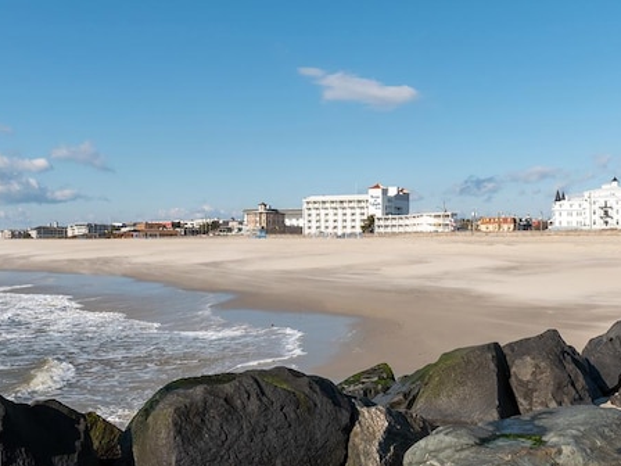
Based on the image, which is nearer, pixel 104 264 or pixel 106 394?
pixel 106 394

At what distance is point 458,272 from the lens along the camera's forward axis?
99.0ft

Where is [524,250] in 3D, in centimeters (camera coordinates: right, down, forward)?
(1665, 136, 4666)

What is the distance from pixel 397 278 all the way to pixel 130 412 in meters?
20.5

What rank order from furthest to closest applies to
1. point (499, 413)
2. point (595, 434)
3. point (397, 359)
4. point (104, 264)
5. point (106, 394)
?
point (104, 264) → point (397, 359) → point (106, 394) → point (499, 413) → point (595, 434)

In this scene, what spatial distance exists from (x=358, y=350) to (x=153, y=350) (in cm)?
459

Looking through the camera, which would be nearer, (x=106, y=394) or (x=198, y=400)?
(x=198, y=400)

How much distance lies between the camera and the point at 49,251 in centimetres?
7349

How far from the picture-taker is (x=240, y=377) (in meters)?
5.74

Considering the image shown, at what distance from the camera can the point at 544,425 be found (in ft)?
18.1

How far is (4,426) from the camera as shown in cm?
493

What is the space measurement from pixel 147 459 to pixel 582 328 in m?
12.3

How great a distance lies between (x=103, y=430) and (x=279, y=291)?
773 inches

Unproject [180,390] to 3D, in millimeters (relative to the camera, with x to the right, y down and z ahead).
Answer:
(-1113, 1362, 5460)

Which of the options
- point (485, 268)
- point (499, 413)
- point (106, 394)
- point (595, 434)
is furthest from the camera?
point (485, 268)

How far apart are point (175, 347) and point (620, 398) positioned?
392 inches

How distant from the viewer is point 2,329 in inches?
697

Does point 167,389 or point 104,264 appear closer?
point 167,389

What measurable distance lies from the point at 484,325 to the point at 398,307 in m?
4.29

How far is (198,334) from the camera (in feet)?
53.2

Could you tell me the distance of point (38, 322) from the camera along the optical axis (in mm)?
19076

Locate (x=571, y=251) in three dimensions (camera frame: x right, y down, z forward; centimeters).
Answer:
(1888, 137, 4308)

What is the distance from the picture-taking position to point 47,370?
12.2 meters
